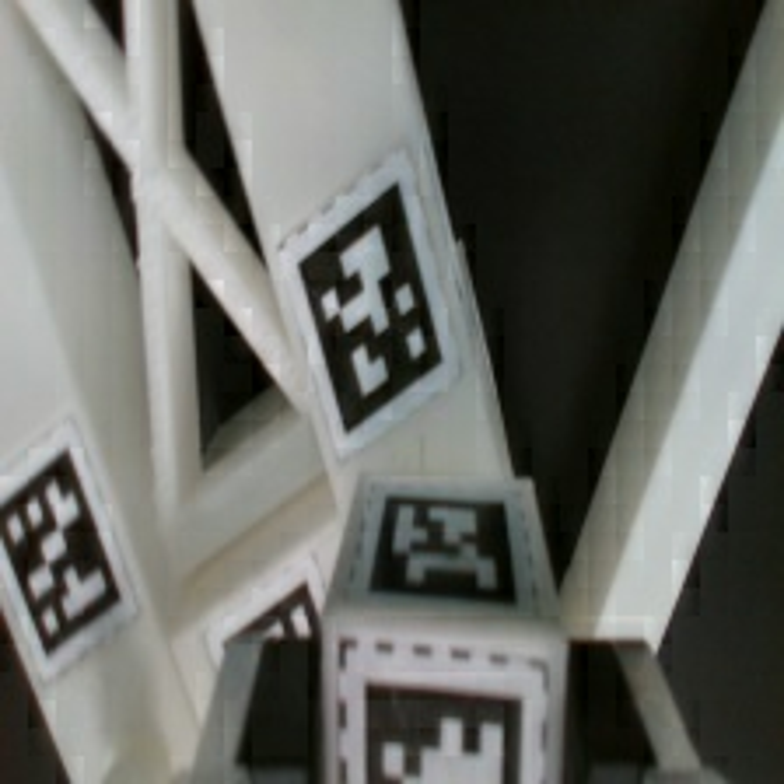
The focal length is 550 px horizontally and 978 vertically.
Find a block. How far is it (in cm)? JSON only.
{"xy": [446, 645], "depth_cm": 6.5}
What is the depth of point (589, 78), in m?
0.181
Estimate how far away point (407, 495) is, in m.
0.082
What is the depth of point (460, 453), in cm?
10.4
